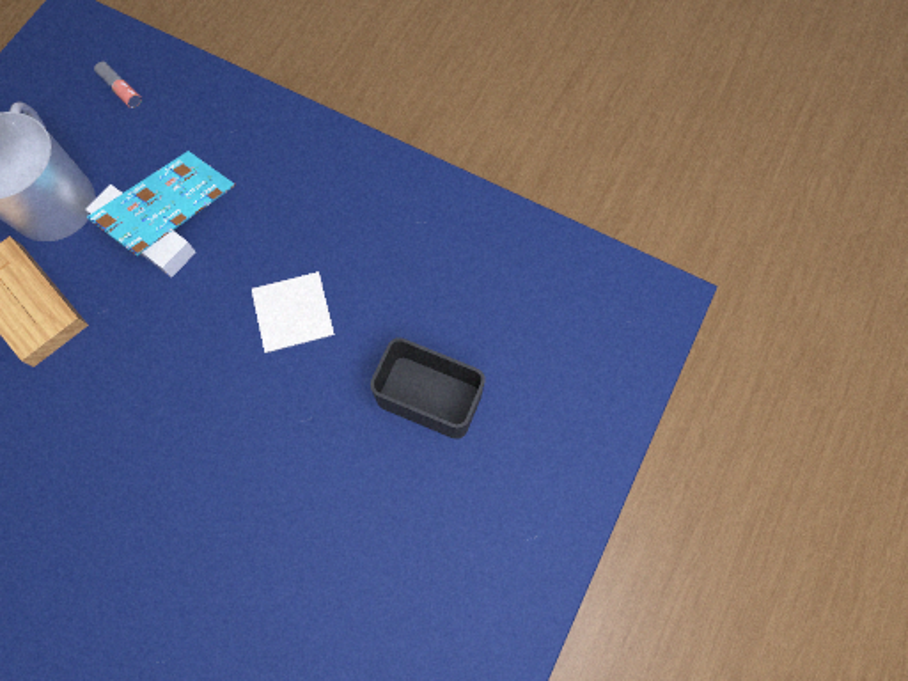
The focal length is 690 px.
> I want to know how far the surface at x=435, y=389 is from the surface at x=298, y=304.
about 17.4 cm
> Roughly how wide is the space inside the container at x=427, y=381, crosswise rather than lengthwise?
about 5.5 cm
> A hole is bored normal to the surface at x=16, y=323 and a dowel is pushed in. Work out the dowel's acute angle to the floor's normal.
about 0°
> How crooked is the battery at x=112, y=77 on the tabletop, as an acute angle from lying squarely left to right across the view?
about 45°
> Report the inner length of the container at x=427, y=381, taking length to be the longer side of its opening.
about 9.4 cm
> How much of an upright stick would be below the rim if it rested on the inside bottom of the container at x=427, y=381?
about 5.7 cm
